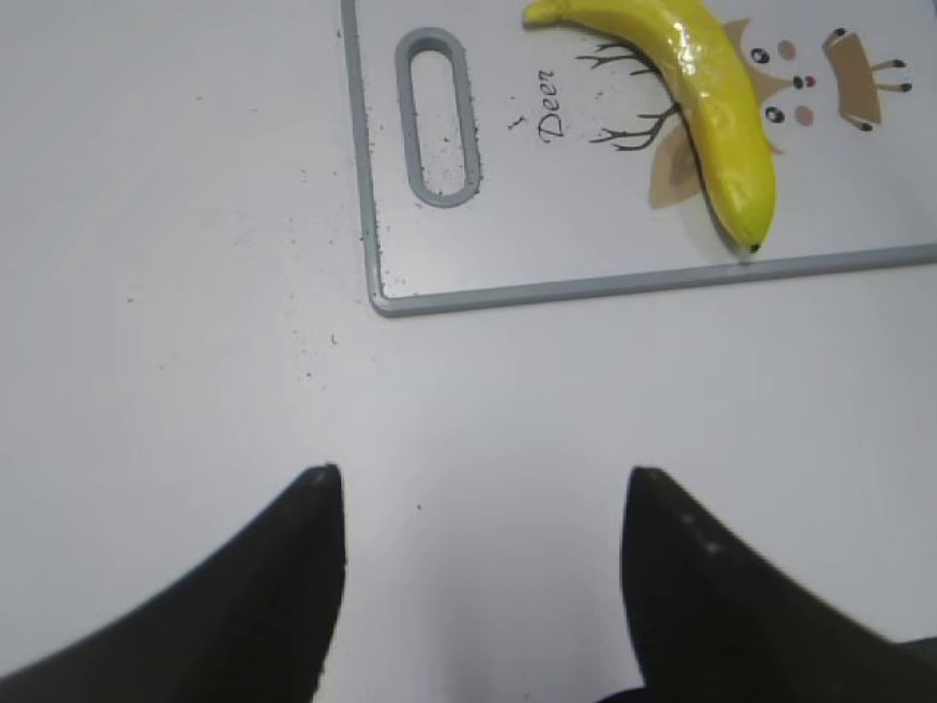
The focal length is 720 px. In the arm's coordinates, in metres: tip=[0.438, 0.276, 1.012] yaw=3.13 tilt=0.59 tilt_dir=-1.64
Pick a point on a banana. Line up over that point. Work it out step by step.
Banana: at (681, 37)
Going straight down, the gripper lands at: (458, 507)
Gap right in the image ≈ 0.113 m
Gap up in the image ≈ 0.244 m
Image right, in the arm's axes = (cos(yaw), sin(yaw)) = (cos(3.13), sin(3.13)) = (-1.000, 0.012)
Image up, in the arm's axes = (-sin(yaw), cos(yaw)) = (-0.012, -1.000)
Move = gap right × image right + gap up × image up = 0.113 × (-1.000, 0.012) + 0.244 × (-0.012, -1.000) = (-0.116, -0.243) m
Target = tip + move = (0.438, 0.276) + (-0.116, -0.243) = (0.322, 0.033) m
Length of the move = √((-0.116)² + (-0.243)²) = 0.269 m
Lined up before moving (within 0.02 m)? 0.269 ≥ 0.02, so no
